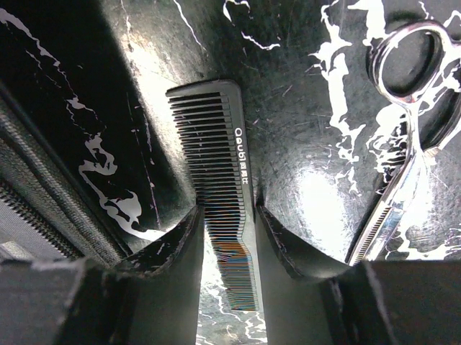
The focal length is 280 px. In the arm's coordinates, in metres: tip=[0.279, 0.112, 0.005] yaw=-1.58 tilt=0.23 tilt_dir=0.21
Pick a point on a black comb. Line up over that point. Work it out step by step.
Black comb: pixel (207, 108)
Going straight down, the gripper lands at: (230, 210)
Gap right in the image ≈ -0.008 m
Gap up in the image ≈ 0.059 m
Image right, in the arm's axes = (cos(yaw), sin(yaw)) = (cos(-1.58), sin(-1.58)) = (-0.009, -1.000)
Image up, in the arm's axes = (-sin(yaw), cos(yaw)) = (1.000, -0.009)
Move = gap right × image right + gap up × image up = -0.008 × (-0.009, -1.000) + 0.059 × (1.000, -0.009) = (0.059, 0.007) m
New position = tip + move = (0.279, 0.112) + (0.059, 0.007) = (0.338, 0.119) m
Length of the move = √(0.059² + 0.007²) = 0.059 m
Already lined up (within 0.02 m)? 0.059 ≥ 0.02, so no
